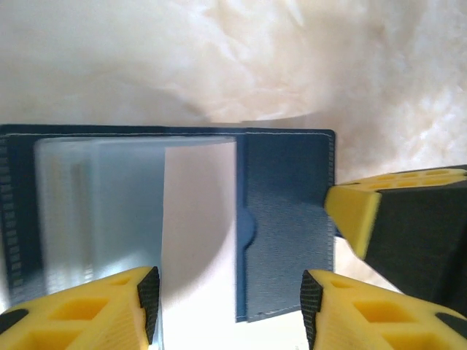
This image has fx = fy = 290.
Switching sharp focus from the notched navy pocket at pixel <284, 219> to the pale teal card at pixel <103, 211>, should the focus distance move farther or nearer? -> Nearer.
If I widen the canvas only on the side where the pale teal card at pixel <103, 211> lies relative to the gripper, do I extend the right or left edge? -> Left.
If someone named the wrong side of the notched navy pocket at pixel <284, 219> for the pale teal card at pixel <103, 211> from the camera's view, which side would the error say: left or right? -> Right.
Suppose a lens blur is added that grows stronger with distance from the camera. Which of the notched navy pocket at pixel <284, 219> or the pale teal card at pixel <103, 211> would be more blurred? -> The notched navy pocket.
